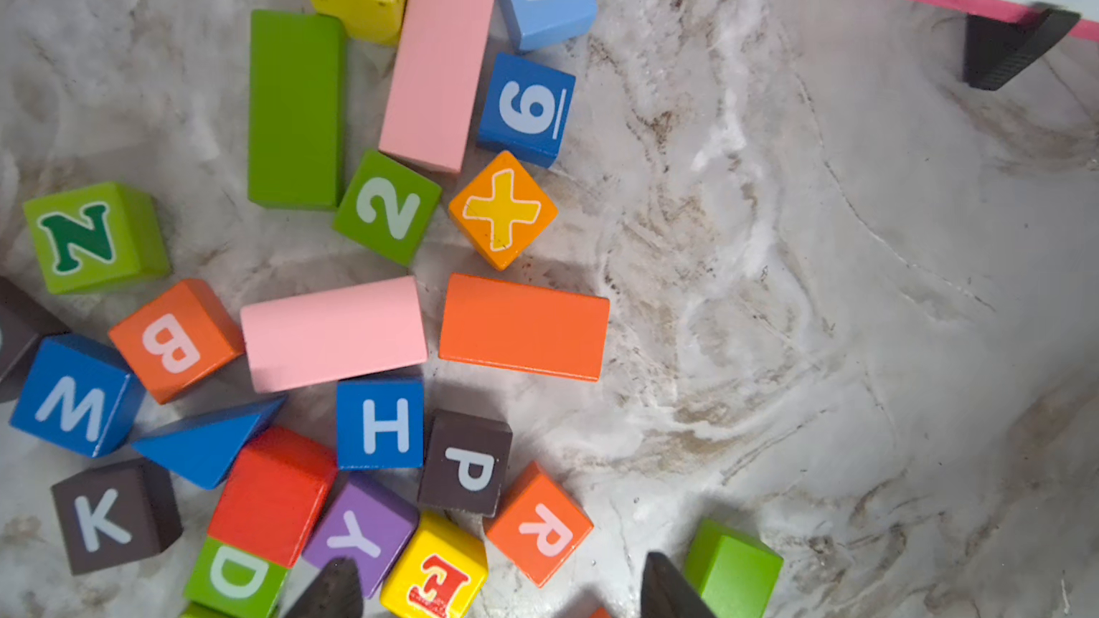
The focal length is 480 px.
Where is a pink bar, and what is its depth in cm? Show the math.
Position in the image: (445, 30)
Edges: (394, 64), (478, 81)
Apparent size = √((478 - 394)² + (81 - 64)²) = 86 px
Physical size ≈ 2.9 cm
Distance from the camera = focal length · physical size / apparent size = 480 · 2.9 / 86 = 16.2 cm
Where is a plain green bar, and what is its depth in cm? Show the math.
Position in the image: (297, 42)
Edges: (250, 108), (342, 110)
Apparent size = √((342 - 250)² + (110 - 108)²) = 92 px
Physical size ≈ 3.0 cm
Distance from the camera = focal length · physical size / apparent size = 480 · 3.0 / 92 = 15.7 cm
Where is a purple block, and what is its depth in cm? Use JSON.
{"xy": [369, 523], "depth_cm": 17.2}
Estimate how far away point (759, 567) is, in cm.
18.7
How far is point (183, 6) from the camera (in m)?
0.173
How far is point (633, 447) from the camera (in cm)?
19.6
